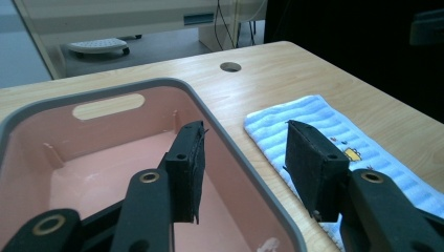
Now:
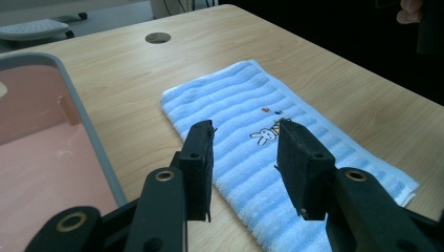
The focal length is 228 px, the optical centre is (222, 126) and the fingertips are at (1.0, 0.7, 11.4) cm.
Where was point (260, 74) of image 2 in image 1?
[326, 108]
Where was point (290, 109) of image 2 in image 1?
[354, 141]
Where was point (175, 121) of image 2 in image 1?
[258, 140]
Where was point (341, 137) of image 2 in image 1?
[403, 170]
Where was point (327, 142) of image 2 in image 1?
[390, 173]
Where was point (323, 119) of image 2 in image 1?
[384, 152]
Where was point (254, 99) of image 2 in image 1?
[323, 129]
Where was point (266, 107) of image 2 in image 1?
[333, 137]
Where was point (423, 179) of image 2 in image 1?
out of view
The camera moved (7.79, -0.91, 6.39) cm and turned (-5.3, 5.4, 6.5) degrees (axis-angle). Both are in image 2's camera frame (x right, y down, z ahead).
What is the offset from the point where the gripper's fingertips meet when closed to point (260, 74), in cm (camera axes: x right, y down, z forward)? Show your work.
Same point in image 1: (326, 108)
Lens distortion: small
Without the rotation = (326, 108) rotated by (5.3, -5.4, -6.5) degrees = (299, 77)
Parallax in x = 299 - 260 = 39 px
Pixels from centre = 299 - 222 = 77 px
Depth = (focal length × move right - pixels from centre × move ahead) / parallax = (228 × 7.79 - 77 × 6.39) / 39 = (1776.12 - 492.03) / 39 = 1284.09 / 39 = 32.9 cm
Right of the camera = (x - centre x) × depth / focal length = (260 - 222) × 32.9 / 228 = 5.5 cm
Down from the camera = (y - centre y) × depth / focal length = (74 - 126) × 32.9 / 228 = -7.5 cm
From the fingertips = (right, down, depth) - fingertips = (5.5, -7.5, 32.9) - (1.0, 0.7, 11.4) = (4.5, -8.2, 21.5) cm
If I closed now, would that point be between the fingertips? no
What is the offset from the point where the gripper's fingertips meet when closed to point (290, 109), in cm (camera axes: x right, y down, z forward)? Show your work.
Same point in image 1: (354, 141)
Lens distortion: small
Without the rotation = (354, 141) rotated by (5.3, -5.4, -6.5) degrees = (327, 107)
Parallax in x = 327 - 290 = 37 px
Pixels from centre = 327 - 222 = 105 px
Depth = (focal length × move right - pixels from centre × move ahead) / parallax = (228 × 7.79 - 105 × 6.39) / 37 = (1776.12 - 670.95) / 37 = 1105.17 / 37 = 29.9 cm
Right of the camera = (x - centre x) × depth / focal length = (290 - 222) × 29.9 / 228 = 8.9 cm
Down from the camera = (y - centre y) × depth / focal length = (109 - 126) × 29.9 / 228 = -2.2 cm
From the fingertips = (right, down, depth) - fingertips = (8.9, -2.2, 29.9) - (1.0, 0.7, 11.4) = (7.9, -2.9, 18.5) cm
If I closed now, would that point be between the fingertips? no
